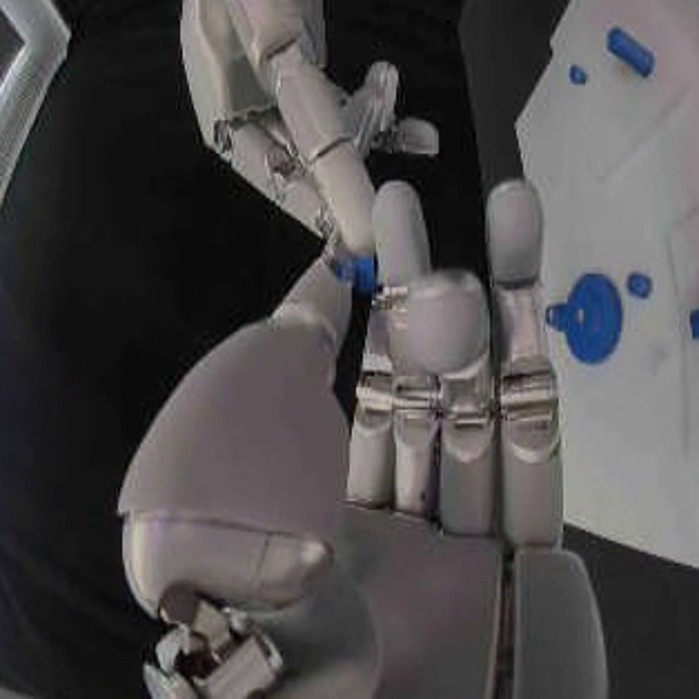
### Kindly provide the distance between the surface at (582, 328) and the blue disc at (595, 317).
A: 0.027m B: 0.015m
B: 0.015m

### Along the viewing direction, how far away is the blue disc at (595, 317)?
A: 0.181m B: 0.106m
A: 0.181m

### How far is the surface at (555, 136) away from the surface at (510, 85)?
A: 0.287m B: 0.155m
B: 0.155m

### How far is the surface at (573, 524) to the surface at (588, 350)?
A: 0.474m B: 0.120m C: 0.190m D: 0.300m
B: 0.120m

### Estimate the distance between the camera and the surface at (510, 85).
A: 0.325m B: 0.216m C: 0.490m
A: 0.325m

